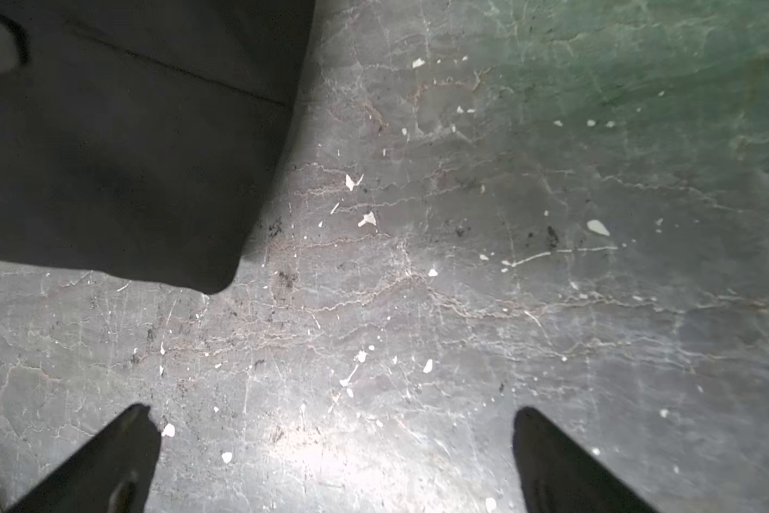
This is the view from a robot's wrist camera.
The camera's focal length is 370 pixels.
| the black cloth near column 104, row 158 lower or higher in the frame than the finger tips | higher |
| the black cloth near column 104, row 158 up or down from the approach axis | up |
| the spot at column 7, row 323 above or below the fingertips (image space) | above |
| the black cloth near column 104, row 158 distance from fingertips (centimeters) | 14.0 |
